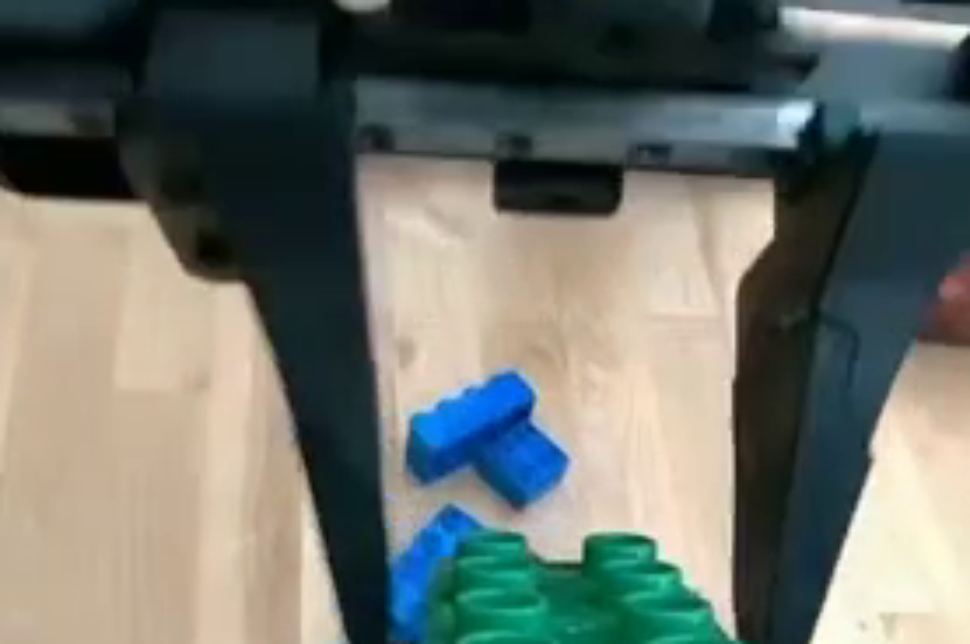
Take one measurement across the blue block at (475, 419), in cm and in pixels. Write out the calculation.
Physical span ≈ 6.8 cm
Opposite edges: (407, 458), (529, 390)
Apparent span = √((529 - 407)² + (458 - 390)²) = 140 px
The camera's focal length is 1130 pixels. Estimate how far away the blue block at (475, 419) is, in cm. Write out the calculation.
Distance from the camera = focal length × physical span / apparent span = 1130 × 6.8 / 140 = 54.9 cm
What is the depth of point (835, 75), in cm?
16.1
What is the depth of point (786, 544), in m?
0.150
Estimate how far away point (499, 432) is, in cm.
55.4
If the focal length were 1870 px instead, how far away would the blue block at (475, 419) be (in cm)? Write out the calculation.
Distance from the camera = focal length × physical span / apparent span = 1870 × 6.8 / 140 = 90.8 cm
